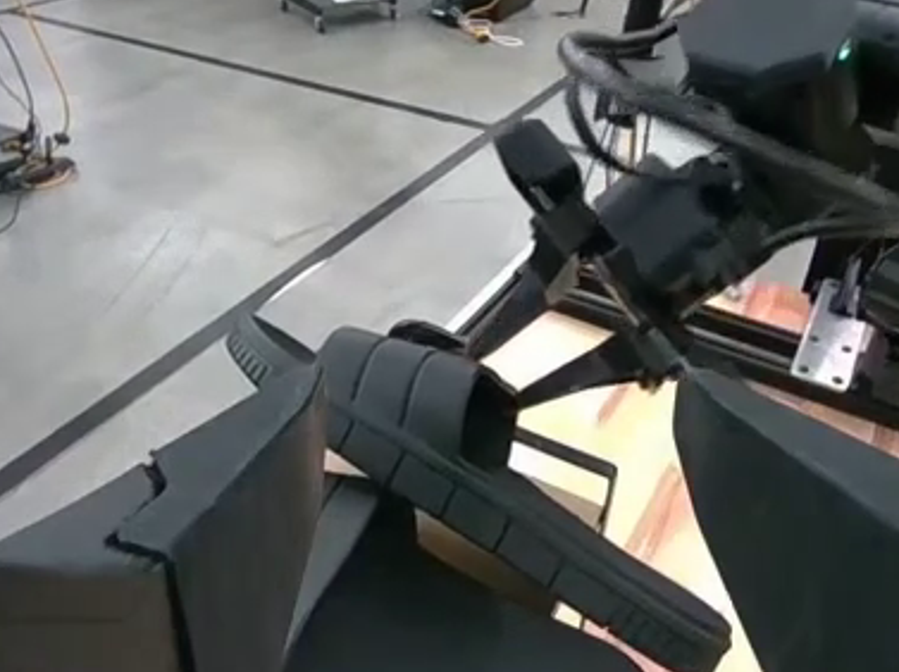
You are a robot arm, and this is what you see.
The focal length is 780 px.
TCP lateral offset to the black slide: 18 mm to the left
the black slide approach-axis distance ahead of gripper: 222 mm
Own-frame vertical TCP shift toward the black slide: down
